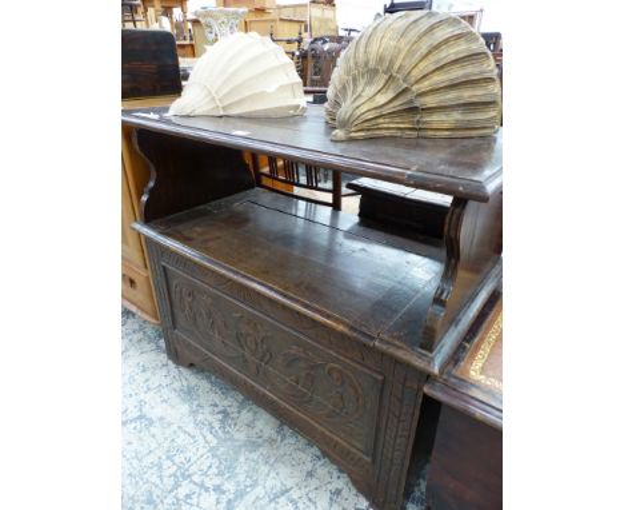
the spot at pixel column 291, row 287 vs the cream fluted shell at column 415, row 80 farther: The spot at pixel column 291, row 287.
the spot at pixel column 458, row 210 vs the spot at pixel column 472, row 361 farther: The spot at pixel column 472, row 361.
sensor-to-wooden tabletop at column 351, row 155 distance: 1.01 m.
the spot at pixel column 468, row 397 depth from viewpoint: 1.07 m.
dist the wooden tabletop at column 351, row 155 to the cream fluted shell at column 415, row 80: 0.24 m.
